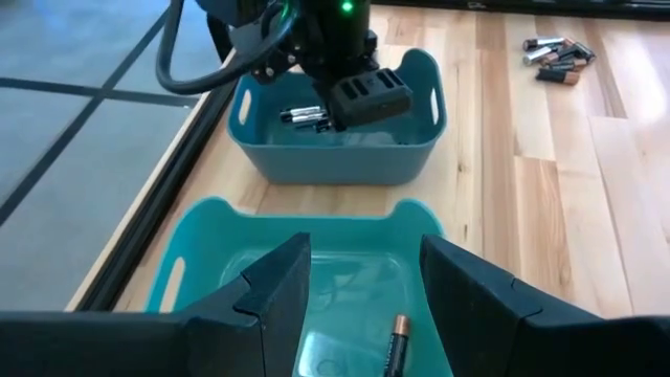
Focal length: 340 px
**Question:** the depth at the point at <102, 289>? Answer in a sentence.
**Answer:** From the viewpoint of this photo, the point at <102, 289> is 30 cm away.

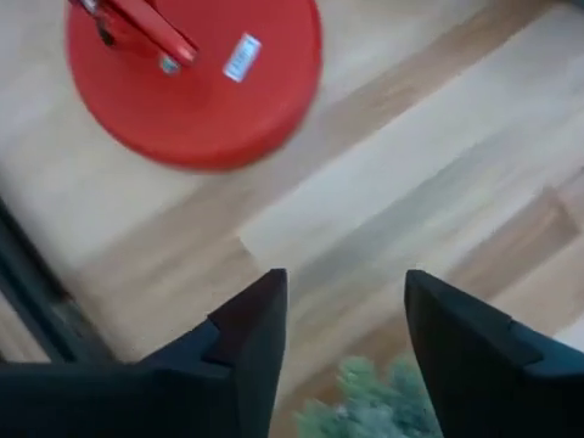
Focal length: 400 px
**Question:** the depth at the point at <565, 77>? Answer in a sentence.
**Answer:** From the viewpoint of this photo, the point at <565, 77> is 25 cm away.

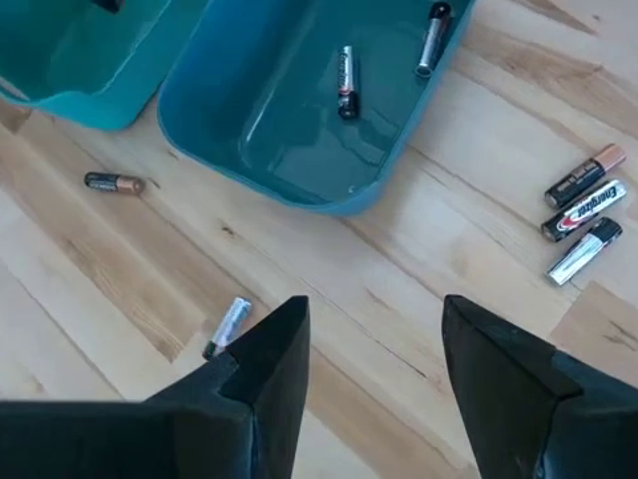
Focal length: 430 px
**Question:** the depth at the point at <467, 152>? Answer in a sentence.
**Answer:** From the viewpoint of this photo, the point at <467, 152> is 29 cm away.

